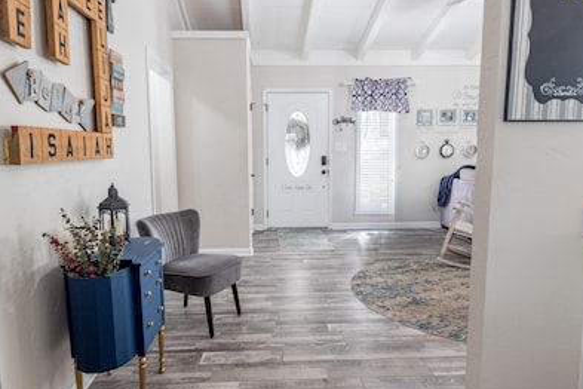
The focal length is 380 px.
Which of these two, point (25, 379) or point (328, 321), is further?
point (328, 321)

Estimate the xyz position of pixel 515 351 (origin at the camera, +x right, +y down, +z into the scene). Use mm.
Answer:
(895, 629, 1595)

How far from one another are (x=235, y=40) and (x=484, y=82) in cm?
312

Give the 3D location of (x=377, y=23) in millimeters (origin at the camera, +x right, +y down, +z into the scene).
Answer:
(1006, -2043, 4600)

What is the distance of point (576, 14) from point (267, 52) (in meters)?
4.39

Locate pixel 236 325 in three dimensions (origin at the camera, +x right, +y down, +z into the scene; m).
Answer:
(-0.39, 0.92, 2.67)

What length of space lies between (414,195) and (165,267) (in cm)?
432

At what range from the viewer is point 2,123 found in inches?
51.1

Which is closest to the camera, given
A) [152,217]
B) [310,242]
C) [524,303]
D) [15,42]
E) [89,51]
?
[15,42]

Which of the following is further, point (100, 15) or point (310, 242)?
point (310, 242)

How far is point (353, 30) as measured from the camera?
5006mm

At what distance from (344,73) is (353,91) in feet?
0.97

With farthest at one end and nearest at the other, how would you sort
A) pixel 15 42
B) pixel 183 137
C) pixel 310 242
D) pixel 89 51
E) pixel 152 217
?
pixel 310 242 > pixel 183 137 > pixel 152 217 > pixel 89 51 > pixel 15 42

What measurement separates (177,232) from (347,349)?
138cm

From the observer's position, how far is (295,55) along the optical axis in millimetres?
5434

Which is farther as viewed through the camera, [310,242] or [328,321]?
[310,242]

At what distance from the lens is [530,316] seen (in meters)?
1.58

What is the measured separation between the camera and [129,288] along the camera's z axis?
1671 millimetres

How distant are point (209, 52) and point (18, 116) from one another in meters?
2.97

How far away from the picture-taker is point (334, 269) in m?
3.93

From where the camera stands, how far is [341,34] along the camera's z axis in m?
5.10

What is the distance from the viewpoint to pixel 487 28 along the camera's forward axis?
5.05 ft

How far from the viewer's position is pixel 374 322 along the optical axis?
2747 millimetres
